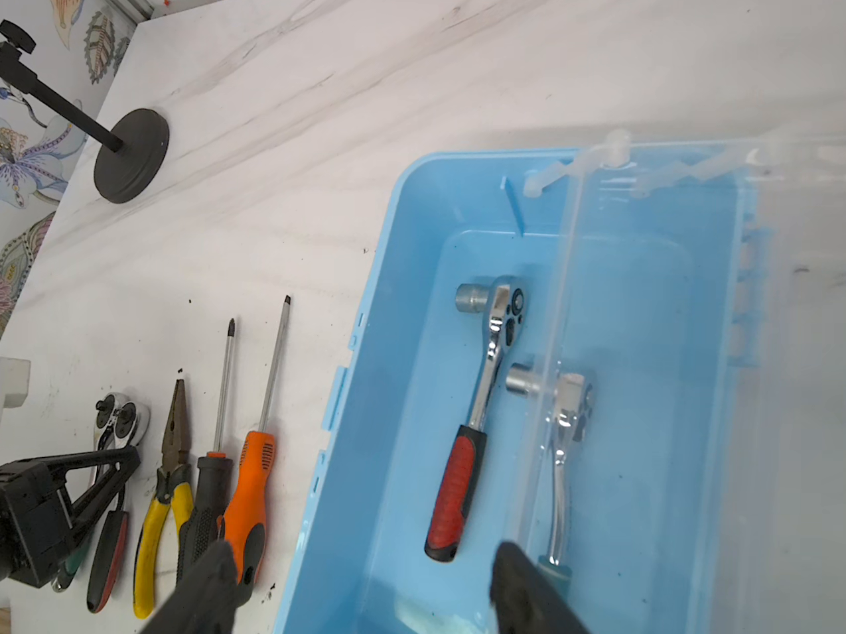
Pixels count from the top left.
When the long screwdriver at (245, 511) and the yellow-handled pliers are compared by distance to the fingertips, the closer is the long screwdriver.
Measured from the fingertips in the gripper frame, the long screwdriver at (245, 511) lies 7.1 cm to the left, 15.0 cm down and 14.6 cm forward.
